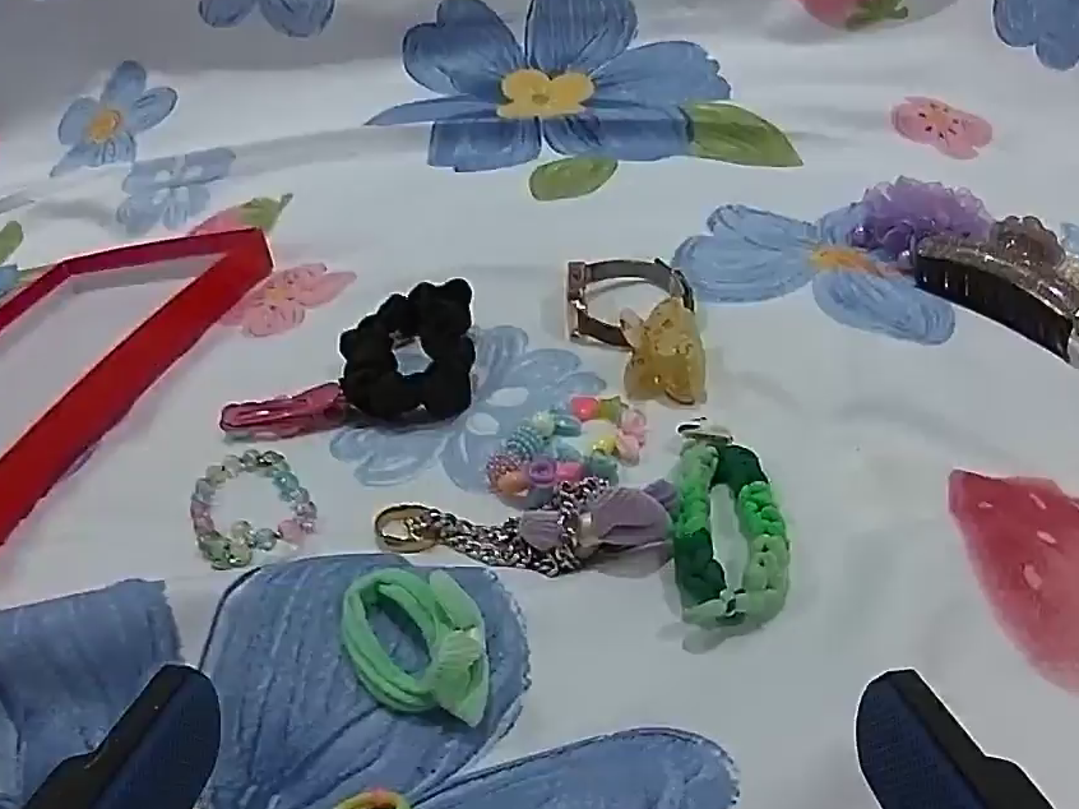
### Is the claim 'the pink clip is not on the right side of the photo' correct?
yes

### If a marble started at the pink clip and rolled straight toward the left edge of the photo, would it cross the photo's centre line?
no

